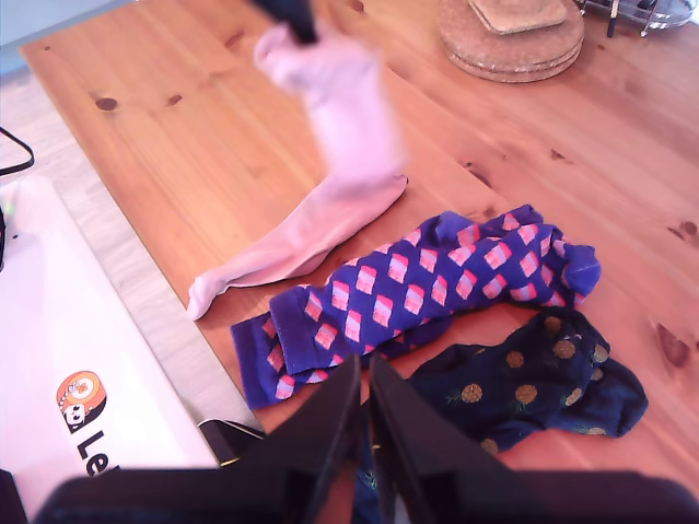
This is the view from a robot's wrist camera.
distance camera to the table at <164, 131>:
0.591 meters.
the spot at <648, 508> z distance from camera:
0.052 meters.
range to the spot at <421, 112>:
0.590 meters.
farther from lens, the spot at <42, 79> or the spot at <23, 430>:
The spot at <42, 79>.
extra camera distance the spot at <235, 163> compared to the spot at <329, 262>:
0.080 meters.
